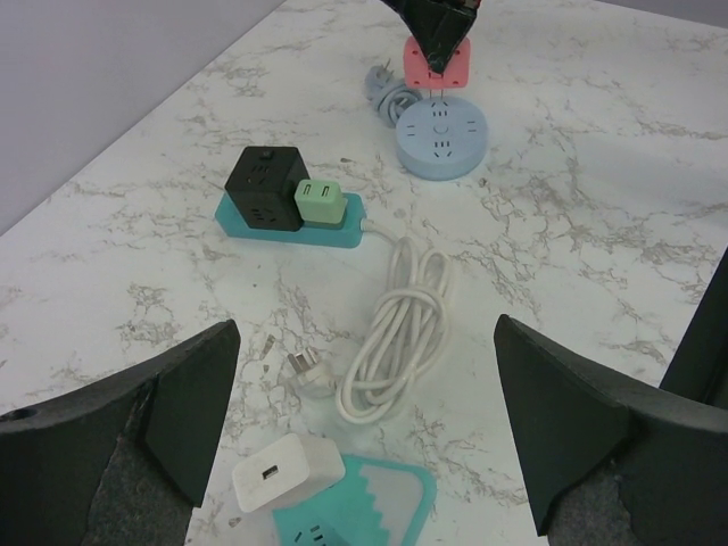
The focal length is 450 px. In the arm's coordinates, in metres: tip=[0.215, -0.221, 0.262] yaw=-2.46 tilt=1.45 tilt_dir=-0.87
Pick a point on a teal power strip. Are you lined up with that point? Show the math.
Teal power strip: at (381, 505)
Spot straight below the gripper: (425, 461)
Error right in the picture ≈ -0.028 m
Error up in the picture ≈ -0.035 m
Picture right, in the arm's axes = (cos(yaw), sin(yaw)) = (cos(-2.46), sin(-2.46)) = (-0.777, -0.630)
Picture up, in the arm's axes = (-sin(yaw), cos(yaw)) = (0.630, -0.777)
Move = error right · picture right + error up · picture up = -0.028 · (-0.777, -0.630) + (-0.035) · (0.630, -0.777) = (0.000, 0.045) m
New position = tip + move = (0.215, -0.221) + (0.000, 0.045) = (0.215, -0.176) m
Length of the move = √(0.000² + 0.045²) = 0.045 m
Lined up (within 0.02 m)? 0.045 ≥ 0.02, so no
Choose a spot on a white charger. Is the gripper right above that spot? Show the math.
White charger: at (287, 476)
Spot straight below the gripper: (425, 461)
Error right in the picture ≈ -0.079 m
Error up in the picture ≈ -0.022 m
Picture right, in the arm's axes = (cos(yaw), sin(yaw)) = (cos(-2.46), sin(-2.46)) = (-0.777, -0.630)
Picture up, in the arm's axes = (-sin(yaw), cos(yaw)) = (0.630, -0.777)
Move = error right · picture right + error up · picture up = -0.079 · (-0.777, -0.630) + (-0.022) · (0.630, -0.777) = (0.048, 0.067) m
New position = tip + move = (0.215, -0.221) + (0.048, 0.067) = (0.263, -0.154) m
Length of the move = √(0.048² + 0.067²) = 0.082 m
Lined up (within 0.02 m)? 0.082 ≥ 0.02, so no
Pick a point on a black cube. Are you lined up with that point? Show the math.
Black cube: at (264, 188)
Spot straight below the gripper: (425, 461)
Error right in the picture ≈ -0.121 m
Error up in the picture ≈ 0.219 m
Picture right, in the arm's axes = (cos(yaw), sin(yaw)) = (cos(-2.46), sin(-2.46)) = (-0.777, -0.630)
Picture up, in the arm's axes = (-sin(yaw), cos(yaw)) = (0.630, -0.777)
Move = error right · picture right + error up · picture up = -0.121 · (-0.777, -0.630) + 0.219 · (0.630, -0.777) = (0.232, -0.094) m
New position = tip + move = (0.215, -0.221) + (0.232, -0.094) = (0.447, -0.315) m
Length of the move = √(0.232² + (-0.094)²) = 0.250 m
Lined up (within 0.02 m)? 0.250 ≥ 0.02, so no
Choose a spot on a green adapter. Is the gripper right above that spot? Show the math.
Green adapter: at (320, 204)
Spot straight below the gripper: (425, 461)
Error right in the picture ≈ -0.074 m
Error up in the picture ≈ 0.211 m
Picture right, in the arm's axes = (cos(yaw), sin(yaw)) = (cos(-2.46), sin(-2.46)) = (-0.777, -0.630)
Picture up, in the arm's axes = (-sin(yaw), cos(yaw)) = (0.630, -0.777)
Move = error right · picture right + error up · picture up = -0.074 · (-0.777, -0.630) + 0.211 · (0.630, -0.777) = (0.190, -0.117) m
New position = tip + move = (0.215, -0.221) + (0.190, -0.117) = (0.405, -0.338) m
Length of the move = √(0.190² + (-0.117)²) = 0.223 m
Lined up (within 0.02 m)? 0.223 ≥ 0.02, so no
